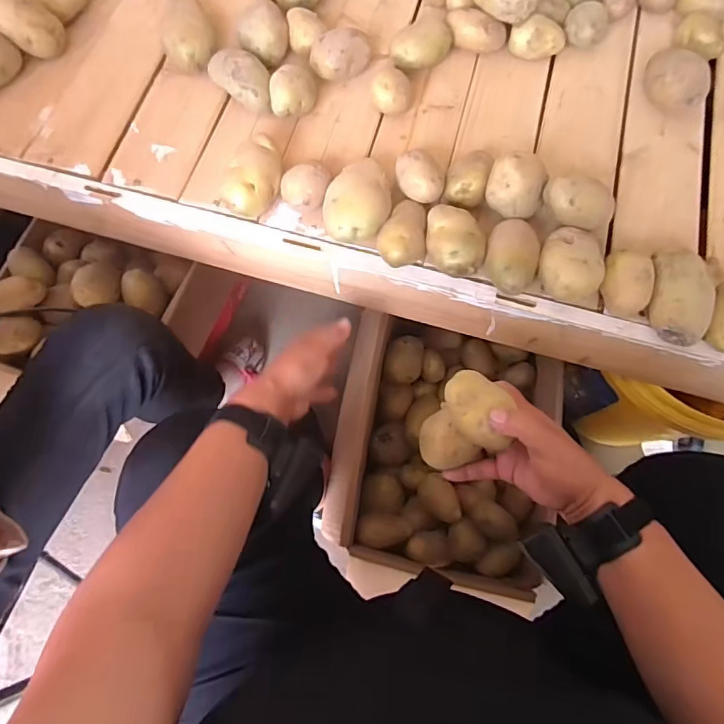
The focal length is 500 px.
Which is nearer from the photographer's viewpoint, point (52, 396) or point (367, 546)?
point (52, 396)

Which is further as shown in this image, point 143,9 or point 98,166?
point 143,9

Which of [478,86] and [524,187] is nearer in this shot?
[524,187]

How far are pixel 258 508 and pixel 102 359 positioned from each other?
0.236 meters

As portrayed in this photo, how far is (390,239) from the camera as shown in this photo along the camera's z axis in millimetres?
520

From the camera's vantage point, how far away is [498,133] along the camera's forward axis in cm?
61.5

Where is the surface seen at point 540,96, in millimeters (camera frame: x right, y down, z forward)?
(234, -347, 632)

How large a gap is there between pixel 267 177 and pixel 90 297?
0.380 meters

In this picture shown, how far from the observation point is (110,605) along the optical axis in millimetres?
324

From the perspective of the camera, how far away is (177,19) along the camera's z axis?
24.03 inches

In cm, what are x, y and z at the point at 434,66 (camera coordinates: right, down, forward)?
(9.5, -38.6, 63.7)

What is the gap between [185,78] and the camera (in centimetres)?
64.2

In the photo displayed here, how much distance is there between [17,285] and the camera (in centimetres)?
74.1

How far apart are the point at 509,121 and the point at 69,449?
2.110ft

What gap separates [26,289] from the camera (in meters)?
0.740

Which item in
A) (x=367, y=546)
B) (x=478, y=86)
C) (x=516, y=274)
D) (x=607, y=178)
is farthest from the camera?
(x=367, y=546)

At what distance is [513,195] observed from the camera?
0.507 meters

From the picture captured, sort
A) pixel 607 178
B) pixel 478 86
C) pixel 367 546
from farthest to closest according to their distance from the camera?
1. pixel 367 546
2. pixel 478 86
3. pixel 607 178

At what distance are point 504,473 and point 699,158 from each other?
467 mm

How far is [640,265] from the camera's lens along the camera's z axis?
1.642 ft

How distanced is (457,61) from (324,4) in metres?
0.212

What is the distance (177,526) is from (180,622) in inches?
2.52

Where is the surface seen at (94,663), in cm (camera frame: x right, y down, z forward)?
(-14.9, 16.9, 29.7)
